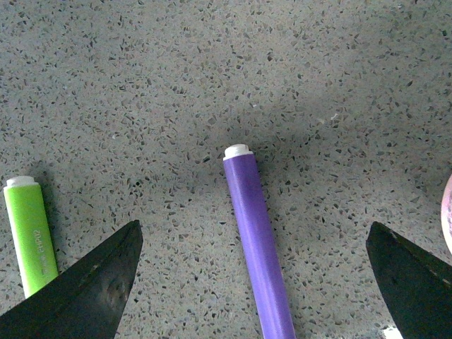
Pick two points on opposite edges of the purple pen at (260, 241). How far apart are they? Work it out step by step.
Real span ~ 1.5 cm
Endpoints: (243, 246), (273, 239)
Apparent span = sqrt((273 - 243)**2 + (246 - 239)**2) = 31 px
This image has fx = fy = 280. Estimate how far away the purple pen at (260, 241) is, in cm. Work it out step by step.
Distance from the camera = focal length * real span / apparent span = 280 * 1.5 / 31 = 13.5 cm
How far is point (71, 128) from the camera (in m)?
0.154
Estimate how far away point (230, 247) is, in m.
0.144
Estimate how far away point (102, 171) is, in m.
0.151
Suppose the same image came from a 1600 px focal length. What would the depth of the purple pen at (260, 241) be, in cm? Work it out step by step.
Distance from the camera = focal length * real span / apparent span = 1600 * 1.5 / 31 = 77.4 cm
